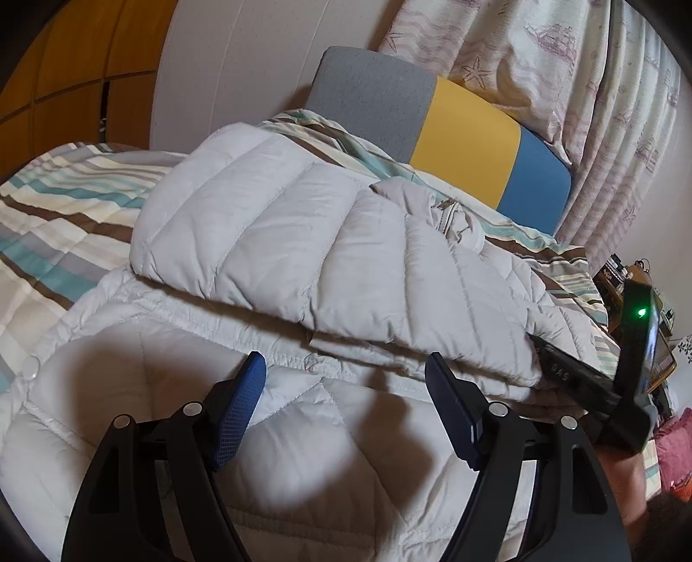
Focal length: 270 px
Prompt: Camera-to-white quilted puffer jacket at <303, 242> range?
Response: About 127 mm.

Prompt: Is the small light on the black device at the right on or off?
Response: On, glowing green

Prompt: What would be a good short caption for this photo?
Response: Folding a puffer jacket with grippers

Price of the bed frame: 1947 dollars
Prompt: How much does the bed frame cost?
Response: The bed frame costs 1947 dollars.

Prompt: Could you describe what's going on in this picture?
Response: A pale quilted puffer garment lies partly folded on a bed with striped bedding, in front of a headboard with grey, yellow and blue sections. Black gripper fingers reach in from the bottom, and a hand at the right holds a similar black device with a green light that is gripping the garment. Patterned curtains hang in the background.

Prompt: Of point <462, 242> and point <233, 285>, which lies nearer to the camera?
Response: That's point <233, 285>.

